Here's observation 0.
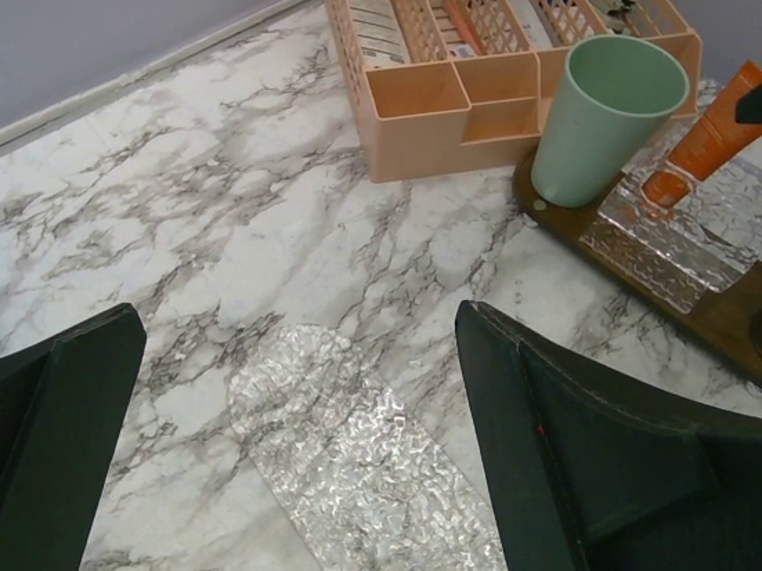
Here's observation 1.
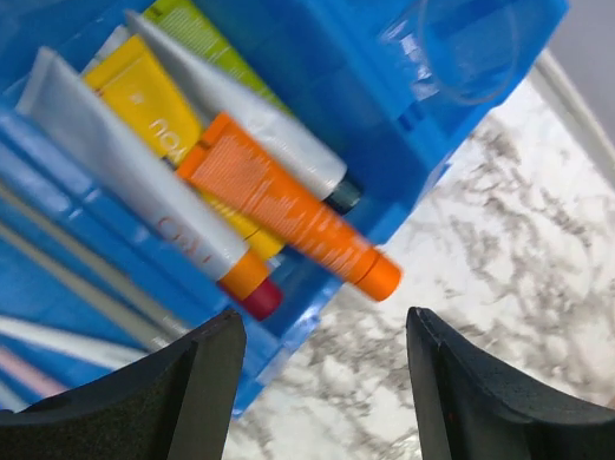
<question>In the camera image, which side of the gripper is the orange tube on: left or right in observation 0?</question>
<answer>right</answer>
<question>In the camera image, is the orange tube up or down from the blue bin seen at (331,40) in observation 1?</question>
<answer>down</answer>
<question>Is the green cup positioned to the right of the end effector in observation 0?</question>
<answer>yes</answer>
